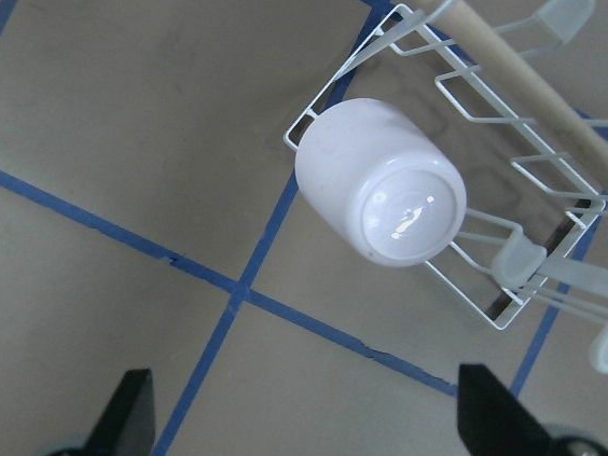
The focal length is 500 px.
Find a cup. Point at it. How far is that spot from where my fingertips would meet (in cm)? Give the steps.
Where the fingertips would meet: pixel (303, 381), depth ≈ 16.0 cm
Cup: pixel (386, 189), depth ≈ 21.8 cm
Ahead = object depth - fingertip depth = 21.8 - 16.0 = 5.8 cm
Right of the fingertips ≈ 4.0 cm
Down from the fingertips ≈ -6.2 cm
Distance = √(ahead² + right² + down²) = √(5.8² + 4.0² + (-6.2)²) = 9.4 cm
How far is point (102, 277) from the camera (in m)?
0.362
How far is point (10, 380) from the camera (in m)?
0.359
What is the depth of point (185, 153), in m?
0.363
